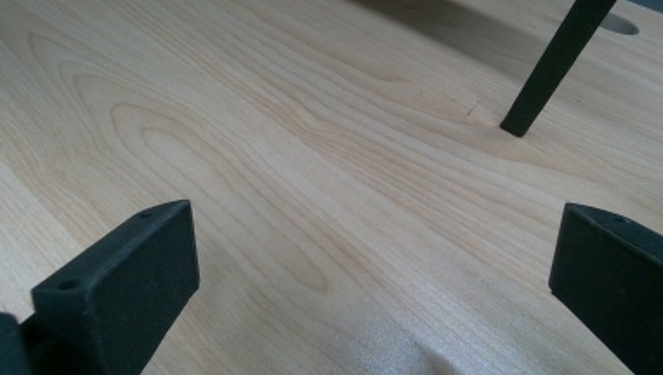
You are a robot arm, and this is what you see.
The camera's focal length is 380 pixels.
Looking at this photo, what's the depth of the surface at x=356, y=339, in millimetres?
It's about 138 mm away.
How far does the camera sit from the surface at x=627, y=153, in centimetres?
The surface at x=627, y=153 sits about 23.8 cm away.
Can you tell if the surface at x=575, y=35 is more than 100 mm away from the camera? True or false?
true
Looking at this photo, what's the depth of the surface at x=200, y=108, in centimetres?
It's 20.5 cm away.
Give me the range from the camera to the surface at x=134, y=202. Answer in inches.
That's 6.4 in.
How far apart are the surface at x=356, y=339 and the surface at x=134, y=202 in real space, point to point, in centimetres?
The distance is about 10.9 cm.
